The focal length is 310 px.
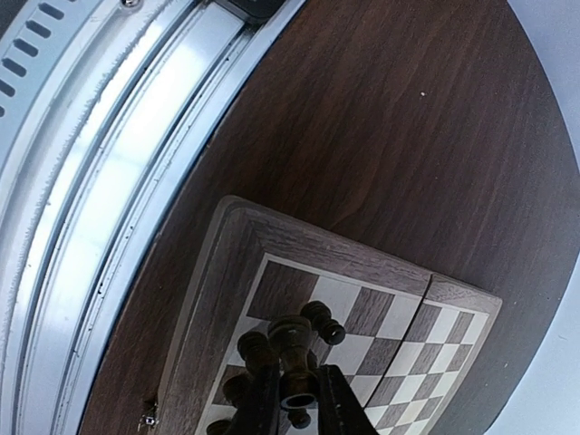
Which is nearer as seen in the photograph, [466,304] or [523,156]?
[466,304]

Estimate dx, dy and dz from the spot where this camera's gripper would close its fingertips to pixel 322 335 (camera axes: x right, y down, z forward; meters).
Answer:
(0.011, 0.002, 0.046)

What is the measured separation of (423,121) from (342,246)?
0.370 feet

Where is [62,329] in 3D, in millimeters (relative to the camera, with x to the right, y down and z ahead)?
(-127, 62, 127)

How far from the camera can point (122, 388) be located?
14.7 cm

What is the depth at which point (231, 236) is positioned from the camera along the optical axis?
5.27 inches

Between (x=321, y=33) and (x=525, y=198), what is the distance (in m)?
0.292

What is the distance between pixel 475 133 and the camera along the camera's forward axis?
0.734 ft

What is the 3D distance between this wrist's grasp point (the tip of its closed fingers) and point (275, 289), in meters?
0.059

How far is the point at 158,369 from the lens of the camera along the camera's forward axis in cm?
15.5

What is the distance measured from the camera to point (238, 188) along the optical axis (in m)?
0.155

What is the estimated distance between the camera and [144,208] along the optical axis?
0.137 m

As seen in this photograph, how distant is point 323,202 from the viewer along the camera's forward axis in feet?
0.579

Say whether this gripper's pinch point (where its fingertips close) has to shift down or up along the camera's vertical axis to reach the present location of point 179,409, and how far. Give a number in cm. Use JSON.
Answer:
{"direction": "down", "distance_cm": 5.3}

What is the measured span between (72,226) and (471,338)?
0.320 m

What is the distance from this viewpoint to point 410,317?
0.630ft

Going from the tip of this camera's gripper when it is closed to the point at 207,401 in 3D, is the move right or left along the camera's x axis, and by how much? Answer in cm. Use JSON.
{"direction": "left", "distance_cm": 5.0}

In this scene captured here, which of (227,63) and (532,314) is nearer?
(227,63)

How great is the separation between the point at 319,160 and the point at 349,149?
2.1 cm

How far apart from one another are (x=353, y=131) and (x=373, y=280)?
88 millimetres

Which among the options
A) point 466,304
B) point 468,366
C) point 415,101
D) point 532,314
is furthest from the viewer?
point 532,314

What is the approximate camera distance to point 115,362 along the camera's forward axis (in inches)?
5.63

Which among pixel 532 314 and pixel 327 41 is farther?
pixel 532 314

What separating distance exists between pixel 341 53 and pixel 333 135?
51 mm

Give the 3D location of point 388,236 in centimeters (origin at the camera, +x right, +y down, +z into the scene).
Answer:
(6.4, 1.4, 20.2)

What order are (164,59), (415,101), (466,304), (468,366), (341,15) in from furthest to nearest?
(468,366) → (466,304) → (415,101) → (341,15) → (164,59)

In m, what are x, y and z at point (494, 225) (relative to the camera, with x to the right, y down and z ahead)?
(0.198, 0.010, 0.260)
